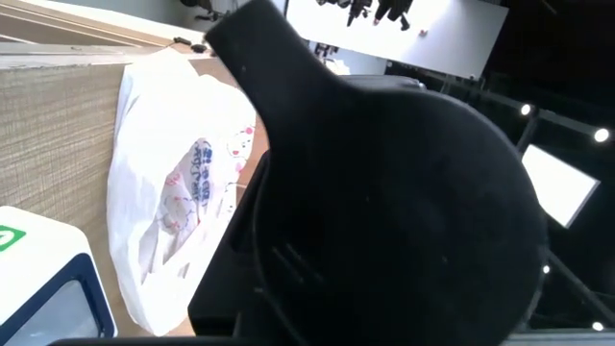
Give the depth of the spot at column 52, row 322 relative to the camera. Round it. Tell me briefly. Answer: Maybe 17 centimeters.
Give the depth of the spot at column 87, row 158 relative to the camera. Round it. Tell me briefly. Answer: Maybe 26 centimeters.
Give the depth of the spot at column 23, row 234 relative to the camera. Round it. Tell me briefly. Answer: Maybe 17 centimeters.
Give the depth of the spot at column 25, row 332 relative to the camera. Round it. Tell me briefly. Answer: Maybe 16 centimeters.
